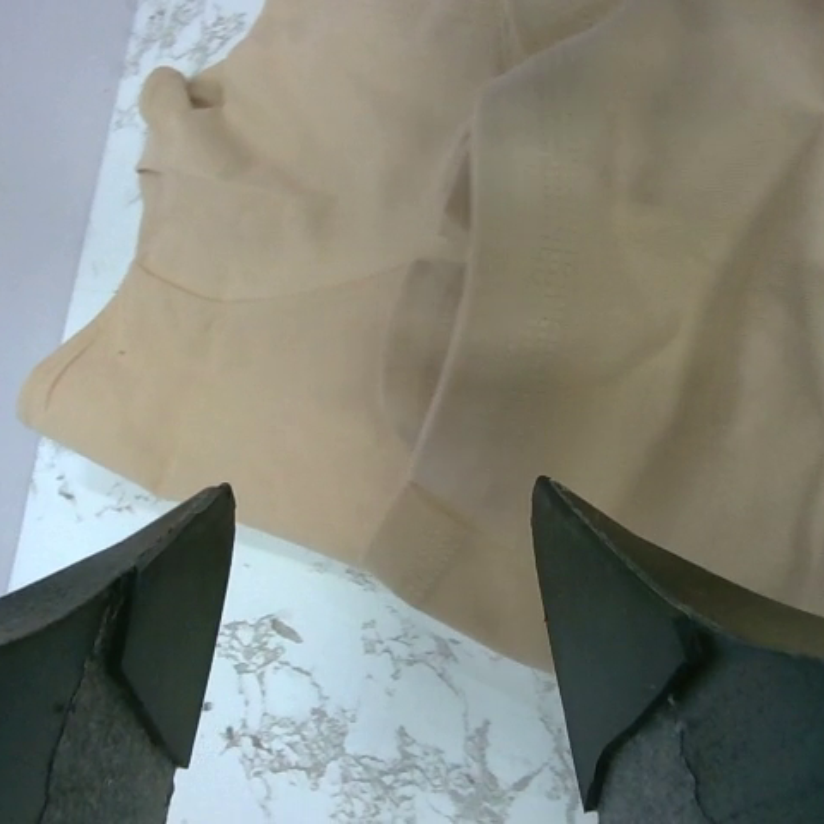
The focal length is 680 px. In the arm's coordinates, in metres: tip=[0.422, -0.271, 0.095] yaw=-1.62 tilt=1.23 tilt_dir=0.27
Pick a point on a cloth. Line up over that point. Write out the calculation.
Cloth: at (637, 304)
Where the gripper would land: (533, 515)
Gap right in the image ≈ 0.036 m
Gap up in the image ≈ 0.055 m
Image right, in the arm's axes = (cos(yaw), sin(yaw)) = (cos(-1.62), sin(-1.62)) = (-0.049, -0.999)
Image up, in the arm's axes = (-sin(yaw), cos(yaw)) = (0.999, -0.049)
Move = gap right · image right + gap up · image up = 0.036 · (-0.049, -0.999) + 0.055 · (0.999, -0.049) = (0.053, -0.039) m
Target = tip + move = (0.422, -0.271) + (0.053, -0.039) = (0.475, -0.310) m
Length of the move = √(0.053² + (-0.039)²) = 0.066 m
Lined up before the move (within 0.02 m)? 0.066 ≥ 0.02, so no
